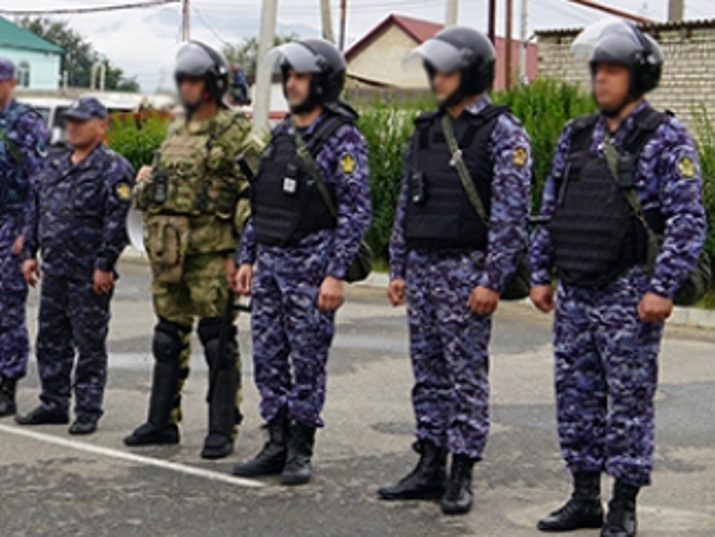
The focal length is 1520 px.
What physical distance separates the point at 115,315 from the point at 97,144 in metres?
6.17

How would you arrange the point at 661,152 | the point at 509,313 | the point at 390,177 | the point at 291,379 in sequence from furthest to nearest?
1. the point at 390,177
2. the point at 509,313
3. the point at 291,379
4. the point at 661,152

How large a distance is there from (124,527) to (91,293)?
91.2 inches

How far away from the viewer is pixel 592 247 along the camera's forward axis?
241 inches

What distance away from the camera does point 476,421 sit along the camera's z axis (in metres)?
6.66

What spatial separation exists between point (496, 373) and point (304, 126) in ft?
15.0

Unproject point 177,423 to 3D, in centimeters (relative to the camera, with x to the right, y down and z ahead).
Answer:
(-95, 82, 802)

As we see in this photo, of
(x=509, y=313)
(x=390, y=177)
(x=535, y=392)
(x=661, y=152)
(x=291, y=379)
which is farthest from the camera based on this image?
(x=390, y=177)

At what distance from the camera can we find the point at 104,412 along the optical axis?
892 centimetres

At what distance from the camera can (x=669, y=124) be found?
6117mm

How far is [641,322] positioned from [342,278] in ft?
4.77

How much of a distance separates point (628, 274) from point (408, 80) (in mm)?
1613

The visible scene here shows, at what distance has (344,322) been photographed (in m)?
14.6

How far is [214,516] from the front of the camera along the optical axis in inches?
252

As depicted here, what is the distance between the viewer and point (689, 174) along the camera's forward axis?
6.01 metres

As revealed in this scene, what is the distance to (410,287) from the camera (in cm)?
678

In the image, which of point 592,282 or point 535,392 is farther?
point 535,392

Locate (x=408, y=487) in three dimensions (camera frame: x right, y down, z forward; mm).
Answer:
(227, 985, 6869)

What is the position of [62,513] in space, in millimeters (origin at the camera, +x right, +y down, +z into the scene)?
(-1236, 1030, 6317)

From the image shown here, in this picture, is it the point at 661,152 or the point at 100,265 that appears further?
the point at 100,265

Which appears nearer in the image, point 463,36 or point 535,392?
point 463,36

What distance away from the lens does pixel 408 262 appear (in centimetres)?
679

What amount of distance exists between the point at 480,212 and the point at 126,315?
8235 mm
